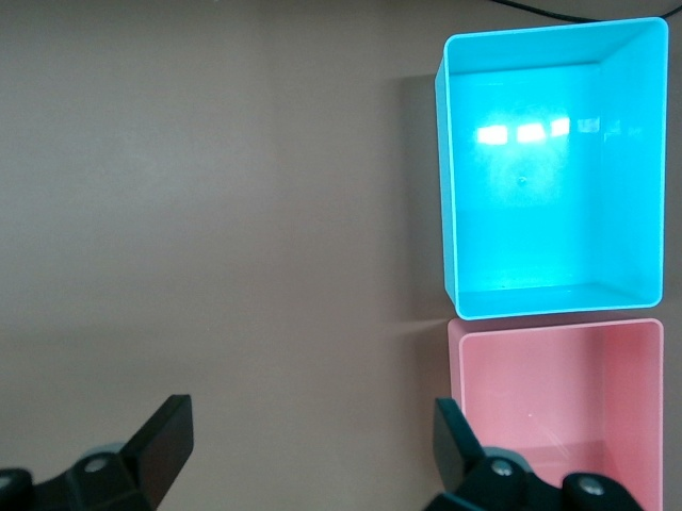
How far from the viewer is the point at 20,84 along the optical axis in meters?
0.56

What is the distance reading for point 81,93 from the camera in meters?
0.56

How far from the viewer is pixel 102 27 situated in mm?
548

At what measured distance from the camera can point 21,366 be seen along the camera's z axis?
0.61 meters

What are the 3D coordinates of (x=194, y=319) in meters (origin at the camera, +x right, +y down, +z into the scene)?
(-0.215, 0.090, 0.593)

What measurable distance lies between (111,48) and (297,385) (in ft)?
1.75

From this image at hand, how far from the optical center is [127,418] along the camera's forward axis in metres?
0.61

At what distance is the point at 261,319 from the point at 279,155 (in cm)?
23.2

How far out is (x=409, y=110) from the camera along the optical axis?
553 mm

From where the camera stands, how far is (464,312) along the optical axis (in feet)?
1.63

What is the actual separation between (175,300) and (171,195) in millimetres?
150

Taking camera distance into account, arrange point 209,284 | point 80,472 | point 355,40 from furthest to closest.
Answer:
point 209,284 → point 355,40 → point 80,472

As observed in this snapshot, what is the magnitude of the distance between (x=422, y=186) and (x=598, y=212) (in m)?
0.25

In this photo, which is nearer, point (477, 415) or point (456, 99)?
point (456, 99)

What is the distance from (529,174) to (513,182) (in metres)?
0.02

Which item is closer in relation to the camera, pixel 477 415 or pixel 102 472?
pixel 102 472

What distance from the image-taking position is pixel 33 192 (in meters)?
0.58

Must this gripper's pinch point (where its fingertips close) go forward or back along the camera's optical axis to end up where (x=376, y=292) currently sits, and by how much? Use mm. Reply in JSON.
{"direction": "forward", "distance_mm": 419}

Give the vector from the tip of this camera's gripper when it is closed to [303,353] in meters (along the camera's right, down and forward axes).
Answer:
(-0.048, 0.080, 0.432)

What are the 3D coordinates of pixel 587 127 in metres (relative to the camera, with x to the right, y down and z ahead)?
(0.331, -0.176, 0.554)

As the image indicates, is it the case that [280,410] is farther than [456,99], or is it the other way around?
[280,410]

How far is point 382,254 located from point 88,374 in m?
0.47

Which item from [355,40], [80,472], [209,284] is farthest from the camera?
[209,284]

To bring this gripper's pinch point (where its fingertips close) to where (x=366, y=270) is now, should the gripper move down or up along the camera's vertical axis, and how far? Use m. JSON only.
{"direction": "up", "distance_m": 0.040}

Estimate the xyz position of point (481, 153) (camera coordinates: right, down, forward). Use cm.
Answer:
(18.8, -14.1, 56.1)

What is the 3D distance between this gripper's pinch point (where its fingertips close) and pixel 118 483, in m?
0.08

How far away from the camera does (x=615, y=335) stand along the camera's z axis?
1.853 feet
